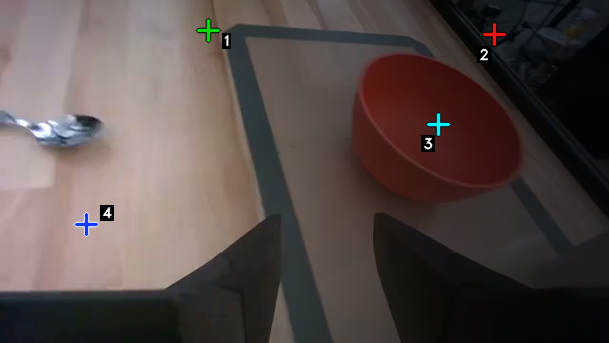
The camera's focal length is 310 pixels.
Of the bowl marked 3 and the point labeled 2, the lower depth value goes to the bowl marked 3.
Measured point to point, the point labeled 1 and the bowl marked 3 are 10.9in apart.
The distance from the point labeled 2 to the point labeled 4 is 96.8in.
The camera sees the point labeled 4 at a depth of 8.2in.
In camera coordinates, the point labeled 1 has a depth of 14.0in.
